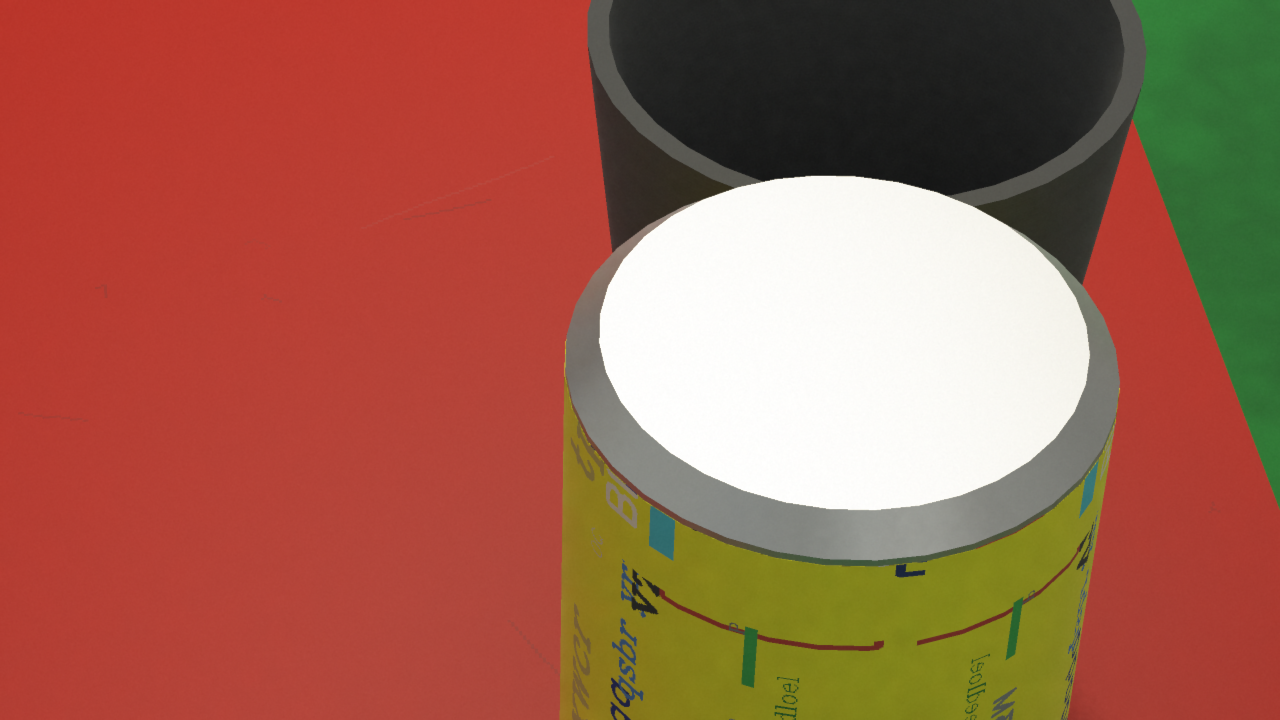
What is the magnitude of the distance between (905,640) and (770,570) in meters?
0.02

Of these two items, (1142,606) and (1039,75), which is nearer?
(1039,75)

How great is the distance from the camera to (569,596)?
1.439 ft

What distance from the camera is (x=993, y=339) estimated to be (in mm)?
420

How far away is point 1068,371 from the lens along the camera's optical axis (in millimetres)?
416

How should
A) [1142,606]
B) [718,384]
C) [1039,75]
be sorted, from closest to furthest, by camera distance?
1. [718,384]
2. [1039,75]
3. [1142,606]

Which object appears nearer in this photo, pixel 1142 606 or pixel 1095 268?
pixel 1142 606

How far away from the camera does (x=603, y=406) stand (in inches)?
16.24

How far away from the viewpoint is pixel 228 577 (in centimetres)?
55.6

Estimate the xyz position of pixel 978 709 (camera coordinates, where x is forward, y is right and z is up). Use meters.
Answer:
(0.423, 0.040, -0.042)

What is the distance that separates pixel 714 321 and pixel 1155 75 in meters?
0.25

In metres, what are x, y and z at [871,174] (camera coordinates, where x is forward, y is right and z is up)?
(0.543, 0.035, 0.028)

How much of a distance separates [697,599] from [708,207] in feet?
0.17

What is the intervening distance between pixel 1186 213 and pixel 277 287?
0.16 meters

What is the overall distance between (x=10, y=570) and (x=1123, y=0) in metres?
0.20

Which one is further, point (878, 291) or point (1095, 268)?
point (1095, 268)

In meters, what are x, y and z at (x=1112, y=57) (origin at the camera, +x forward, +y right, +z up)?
(0.493, 0.066, 0.042)

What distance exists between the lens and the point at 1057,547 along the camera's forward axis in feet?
1.36

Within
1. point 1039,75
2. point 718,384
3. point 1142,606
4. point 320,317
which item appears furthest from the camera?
point 320,317

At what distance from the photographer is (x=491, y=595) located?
0.55 meters

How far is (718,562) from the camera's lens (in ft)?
1.33

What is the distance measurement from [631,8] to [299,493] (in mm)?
112

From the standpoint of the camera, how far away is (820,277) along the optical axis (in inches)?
16.82
